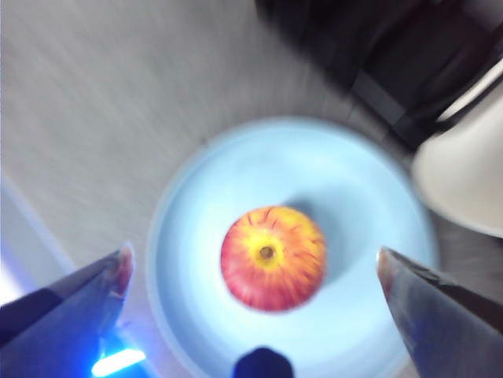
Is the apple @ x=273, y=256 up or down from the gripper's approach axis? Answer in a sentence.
In the end effector's frame, the vertical direction toward the apple @ x=273, y=256 is down.
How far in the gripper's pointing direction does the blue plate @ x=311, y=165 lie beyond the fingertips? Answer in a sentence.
Measured along the approach axis, the fingertips are short of the blue plate @ x=311, y=165 by 14.4 cm.
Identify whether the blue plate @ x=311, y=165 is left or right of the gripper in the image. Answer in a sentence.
For alignment with the blue plate @ x=311, y=165, the direction of travel is right.
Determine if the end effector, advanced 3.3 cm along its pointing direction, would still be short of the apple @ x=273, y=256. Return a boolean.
true
